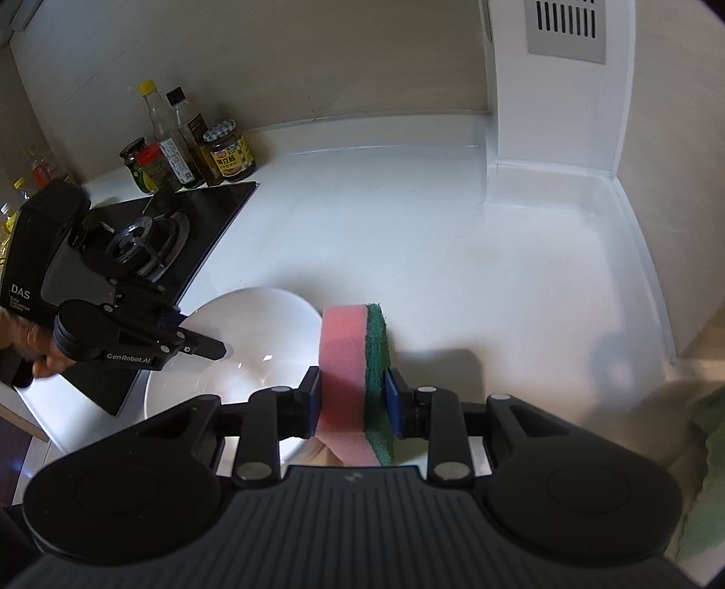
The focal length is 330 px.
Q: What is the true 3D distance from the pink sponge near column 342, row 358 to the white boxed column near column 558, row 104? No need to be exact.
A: 32 centimeters
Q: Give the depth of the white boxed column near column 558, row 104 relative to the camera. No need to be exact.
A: 25 centimeters
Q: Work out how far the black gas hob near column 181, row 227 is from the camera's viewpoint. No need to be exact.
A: 49 centimeters
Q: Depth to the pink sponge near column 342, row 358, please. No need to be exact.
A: 13 centimeters
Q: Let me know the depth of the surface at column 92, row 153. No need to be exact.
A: 71 centimeters
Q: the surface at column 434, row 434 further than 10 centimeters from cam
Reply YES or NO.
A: NO
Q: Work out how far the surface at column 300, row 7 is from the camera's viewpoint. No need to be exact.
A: 35 centimeters
